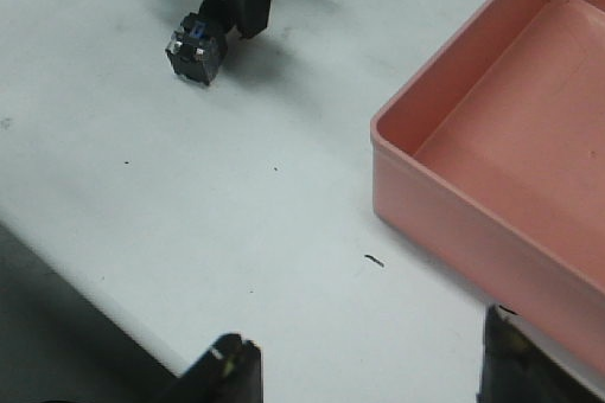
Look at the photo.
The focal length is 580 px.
### Where's the pink bin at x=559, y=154 relative to the claw, left or right?
right

### How far forward is the pink bin, measured from the fingertips along where the gripper points? Measure in cm. Leave out the unit.
34.6

